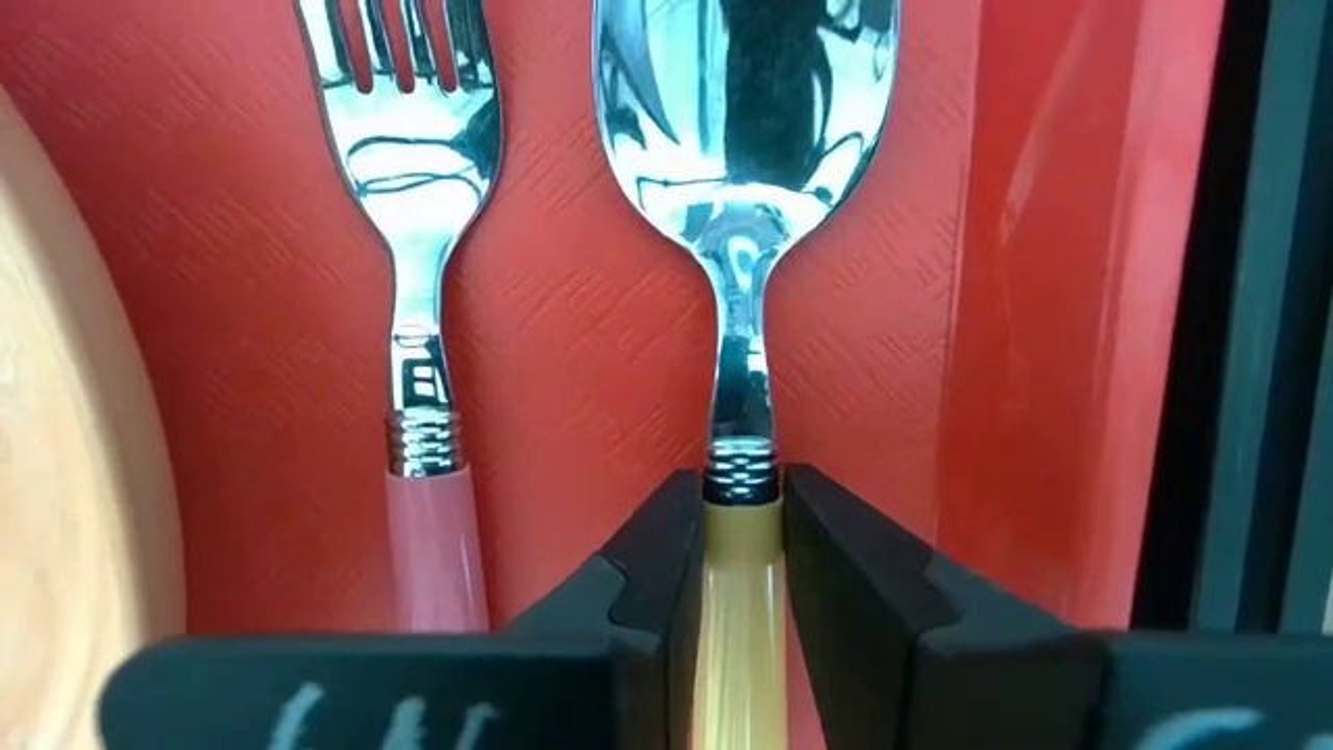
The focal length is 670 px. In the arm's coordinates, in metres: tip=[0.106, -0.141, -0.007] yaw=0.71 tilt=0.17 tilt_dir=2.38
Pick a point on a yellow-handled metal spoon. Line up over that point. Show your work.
Yellow-handled metal spoon: pixel (744, 248)
Where the gripper would land: (732, 492)
Offset right in the image ≈ 0.001 m
Offset up in the image ≈ 0.038 m
Image right, in the arm's axes = (cos(yaw), sin(yaw)) = (cos(0.71), sin(0.71)) = (0.758, 0.652)
Image up, in the arm's axes = (-sin(yaw), cos(yaw)) = (-0.652, 0.758)
Move = offset right × image right + offset up × image up = 0.001 × (0.758, 0.652) + 0.038 × (-0.652, 0.758) = (-0.024, 0.029) m
New position = tip + move = (0.106, -0.141) + (-0.024, 0.029) = (0.082, -0.112) m
Distance to move = √((-0.024)² + 0.029²) = 0.038 m
Lined up before the move (within 0.02 m)? 0.038 ≥ 0.02, so no
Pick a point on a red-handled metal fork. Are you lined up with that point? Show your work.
Red-handled metal fork: pixel (423, 313)
Where the gripper would land: (732, 492)
Offset right in the image ≈ -0.050 m
Offset up in the image ≈ 0.028 m
Image right, in the arm's axes = (cos(yaw), sin(yaw)) = (cos(0.71), sin(0.71)) = (0.758, 0.652)
Image up, in the arm's axes = (-sin(yaw), cos(yaw)) = (-0.652, 0.758)
Move = offset right × image right + offset up × image up = -0.050 × (0.758, 0.652) + 0.028 × (-0.652, 0.758) = (-0.056, -0.011) m
New position = tip + move = (0.106, -0.141) + (-0.056, -0.011) = (0.050, -0.152) m
Distance to move = √((-0.056)² + (-0.011)²) = 0.057 m
Lined up (within 0.02 m)? 0.057 ≥ 0.02, so no
